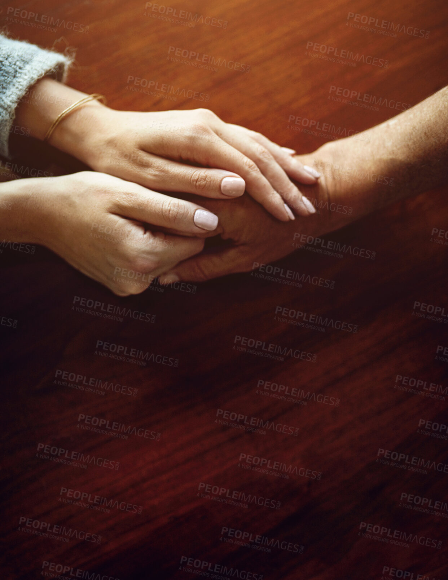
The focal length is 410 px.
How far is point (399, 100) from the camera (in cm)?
36.3
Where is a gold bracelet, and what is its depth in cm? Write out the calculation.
Location: (70, 109)
Edges: (43, 137), (97, 93)
Size in pixels = sqrt((97 - 43)**2 + (137 - 93)**2) = 70 px
True size ~ 5.6 cm
Depth = focal length * true size / size in pixels = 410 * 5.6 / 70 = 32.8 cm
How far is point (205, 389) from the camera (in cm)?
33.8
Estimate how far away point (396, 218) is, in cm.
35.4
